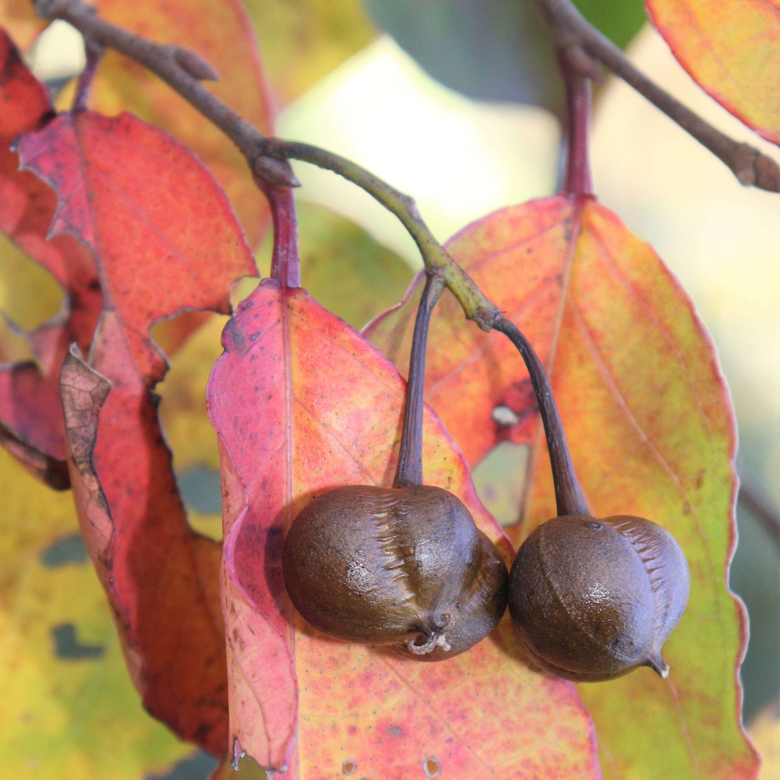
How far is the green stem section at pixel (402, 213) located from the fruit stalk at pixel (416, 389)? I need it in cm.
Approximately 1.4 centimeters.
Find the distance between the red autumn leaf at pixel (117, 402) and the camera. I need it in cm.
The red autumn leaf at pixel (117, 402) sits about 10.7 centimeters away.
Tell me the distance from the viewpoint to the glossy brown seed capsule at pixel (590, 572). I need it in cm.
Somewhere near 9.1 centimeters.
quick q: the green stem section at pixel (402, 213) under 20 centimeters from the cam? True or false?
true
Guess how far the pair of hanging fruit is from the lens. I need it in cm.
9.1 centimeters from the camera.
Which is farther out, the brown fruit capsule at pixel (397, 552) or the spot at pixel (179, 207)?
The spot at pixel (179, 207) is further.
